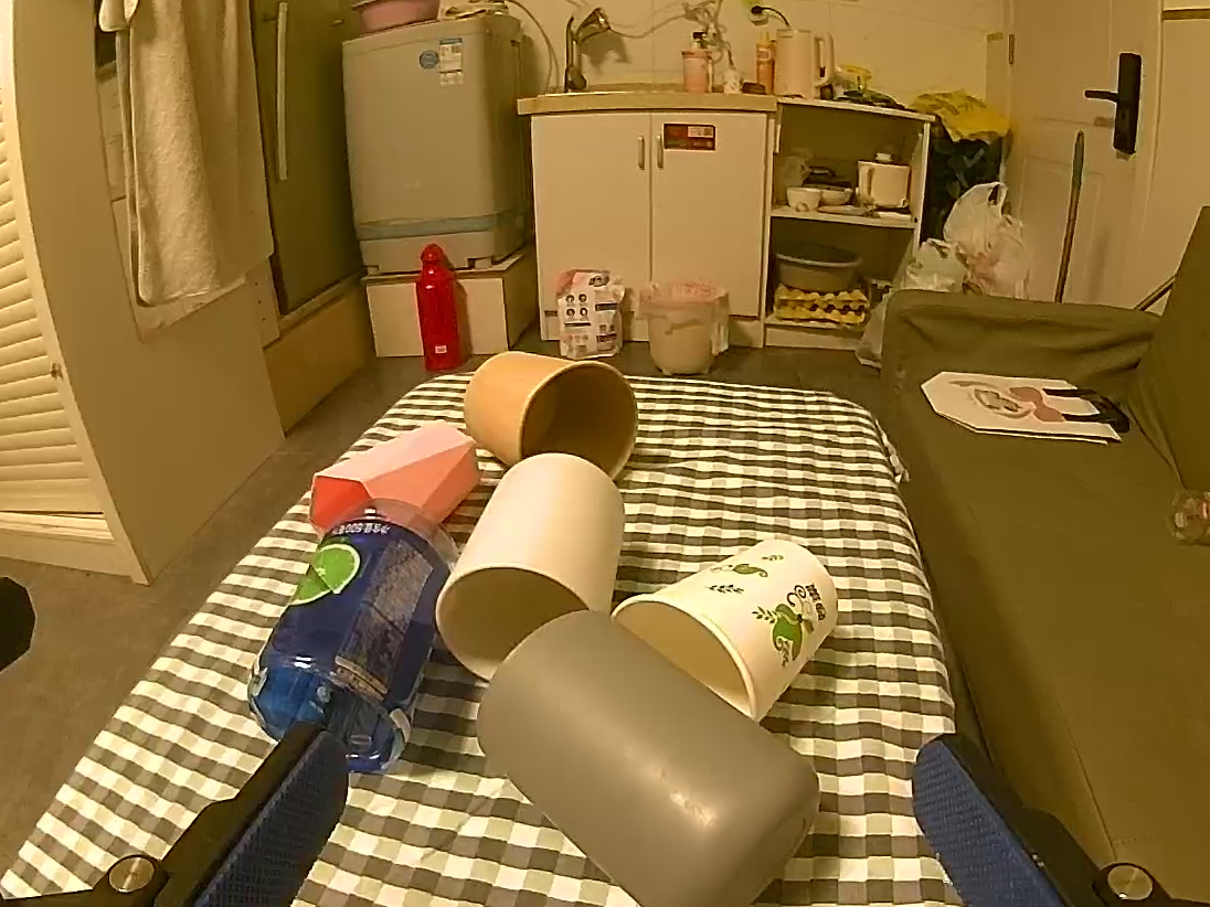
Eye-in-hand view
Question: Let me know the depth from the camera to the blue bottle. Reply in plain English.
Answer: Approximately 22.4 centimetres.

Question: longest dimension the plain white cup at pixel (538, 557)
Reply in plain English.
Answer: It's 11.3 centimetres long.

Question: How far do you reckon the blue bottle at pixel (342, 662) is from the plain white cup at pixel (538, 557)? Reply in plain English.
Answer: Roughly 8.7 centimetres.

